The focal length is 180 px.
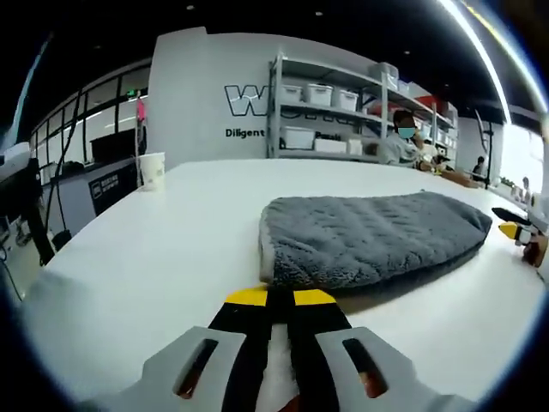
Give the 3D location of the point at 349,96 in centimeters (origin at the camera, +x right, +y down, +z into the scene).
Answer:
(86.9, -133.1, 180.3)

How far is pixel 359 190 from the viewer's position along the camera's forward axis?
1.328ft

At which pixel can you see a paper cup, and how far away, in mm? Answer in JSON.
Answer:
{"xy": [153, 170], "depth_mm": 343}

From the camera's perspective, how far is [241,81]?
2.023 metres

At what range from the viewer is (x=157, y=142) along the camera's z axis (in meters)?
1.905

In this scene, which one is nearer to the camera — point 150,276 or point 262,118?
point 150,276

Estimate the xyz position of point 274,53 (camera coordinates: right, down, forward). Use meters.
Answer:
(-0.046, -2.199, 1.948)

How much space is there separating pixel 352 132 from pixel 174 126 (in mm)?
2656

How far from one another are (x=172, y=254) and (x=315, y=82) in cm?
282.8

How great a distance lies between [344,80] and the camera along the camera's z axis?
2.031 m

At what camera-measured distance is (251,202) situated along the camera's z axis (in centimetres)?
30.9

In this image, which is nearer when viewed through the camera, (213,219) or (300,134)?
(213,219)

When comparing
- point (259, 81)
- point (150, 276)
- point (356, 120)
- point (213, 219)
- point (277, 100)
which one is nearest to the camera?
point (150, 276)

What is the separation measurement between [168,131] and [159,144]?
0.211 metres

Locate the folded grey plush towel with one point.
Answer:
[369,238]

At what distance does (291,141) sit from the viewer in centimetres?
211.0

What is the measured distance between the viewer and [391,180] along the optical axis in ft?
1.800

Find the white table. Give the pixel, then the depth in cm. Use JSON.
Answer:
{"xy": [171, 232], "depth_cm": 19.9}

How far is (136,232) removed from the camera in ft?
0.619

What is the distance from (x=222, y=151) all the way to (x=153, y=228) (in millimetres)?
2343
